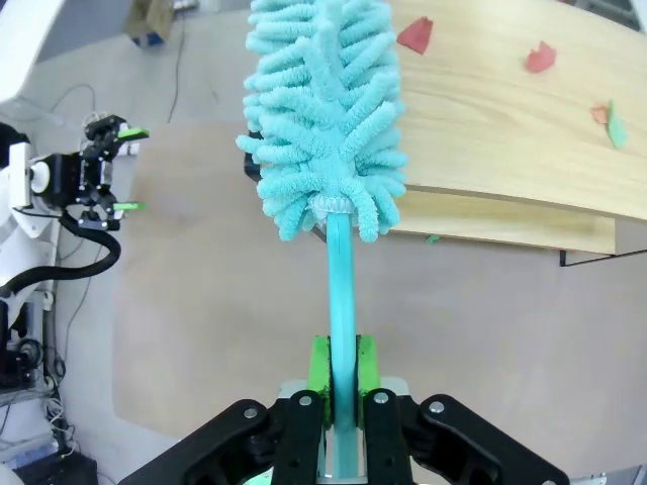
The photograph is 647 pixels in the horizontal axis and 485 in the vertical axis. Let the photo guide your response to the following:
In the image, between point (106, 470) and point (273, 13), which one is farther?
point (106, 470)

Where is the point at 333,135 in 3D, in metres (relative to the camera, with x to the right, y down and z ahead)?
(0.003, -0.038, 0.118)

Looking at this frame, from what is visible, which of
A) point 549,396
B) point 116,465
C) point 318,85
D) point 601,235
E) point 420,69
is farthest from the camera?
point 116,465

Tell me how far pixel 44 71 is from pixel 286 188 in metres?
3.113

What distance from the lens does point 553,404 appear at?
0.494 m

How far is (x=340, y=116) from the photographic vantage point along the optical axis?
0.118 metres

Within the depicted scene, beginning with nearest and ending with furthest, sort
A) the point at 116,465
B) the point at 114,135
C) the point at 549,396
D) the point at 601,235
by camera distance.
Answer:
1. the point at 601,235
2. the point at 114,135
3. the point at 549,396
4. the point at 116,465

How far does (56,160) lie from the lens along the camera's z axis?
371mm

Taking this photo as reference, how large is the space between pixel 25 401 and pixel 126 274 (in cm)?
172.1

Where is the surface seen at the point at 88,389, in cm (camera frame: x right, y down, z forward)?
(-129.4, 77.0, 160.9)

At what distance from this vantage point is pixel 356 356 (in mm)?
126

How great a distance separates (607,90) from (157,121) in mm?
1940

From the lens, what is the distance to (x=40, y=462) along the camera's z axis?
1.310 m

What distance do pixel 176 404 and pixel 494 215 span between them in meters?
0.604

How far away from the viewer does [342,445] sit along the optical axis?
0.386 feet

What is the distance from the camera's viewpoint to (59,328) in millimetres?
1678

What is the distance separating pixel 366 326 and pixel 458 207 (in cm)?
24.9

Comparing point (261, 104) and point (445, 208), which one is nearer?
point (261, 104)

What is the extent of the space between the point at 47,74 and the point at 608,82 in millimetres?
3134

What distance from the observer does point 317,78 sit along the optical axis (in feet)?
0.373

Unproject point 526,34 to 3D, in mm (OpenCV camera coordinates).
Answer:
(163, -172, 222)

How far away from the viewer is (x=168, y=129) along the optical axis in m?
0.645

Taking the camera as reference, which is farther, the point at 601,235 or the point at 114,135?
the point at 114,135
